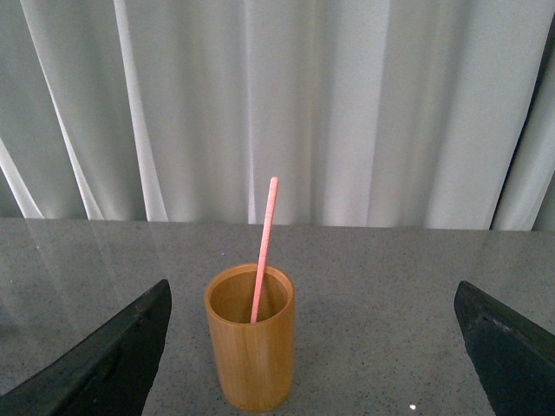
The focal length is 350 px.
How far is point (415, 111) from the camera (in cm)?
54.3
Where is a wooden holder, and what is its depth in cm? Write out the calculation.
Position in the image: (253, 353)
Endpoints: (212, 337), (293, 337)
Size in pixels = 293 − 212 = 81 px
Real size ≈ 7.5 cm
Distance = focal length × real size ÷ size in pixels = 350 × 7.5 ÷ 81 = 32.4 cm
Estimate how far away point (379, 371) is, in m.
0.39
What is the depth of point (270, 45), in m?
0.49
